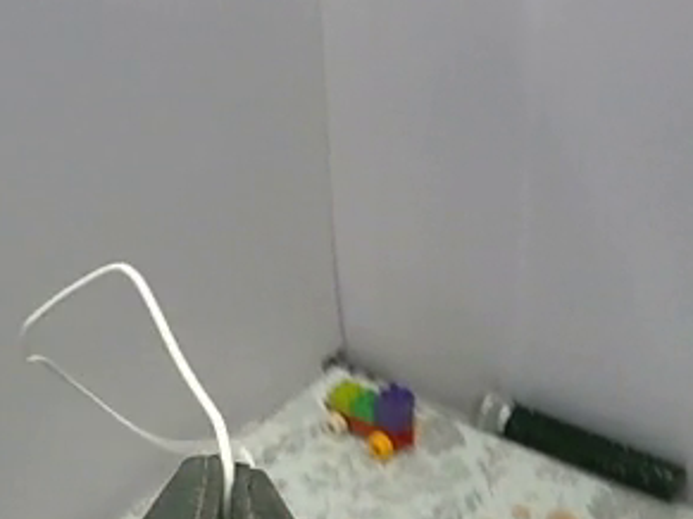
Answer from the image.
Q1. whether the surface at (503, 379) is farther from the viewer than the surface at (60, 305)
Write 1 for yes and 0 for no.
A1. 1

Q2. How far away does the surface at (546, 465) sit from the point where this was shot, in inches? Number only.
A2. 39.0

Q3. The surface at (448, 491) is how far from the camera, in inches? Number only.
A3. 37.8

Q4. Compute the depth of the surface at (15, 451) in camera coordinates. Give it in inches. Number only.
A4. 32.4

Q5. How far does the surface at (503, 379) sit from the surface at (17, 498), in inches? Number only.
A5. 21.3

Q6. Please report the distance between the lens and the surface at (17, 498). Give it in inches. Number only.
A6. 33.0

Q7. Depth estimate for the surface at (239, 217), please. Give it in inches. Number only.
A7. 39.3

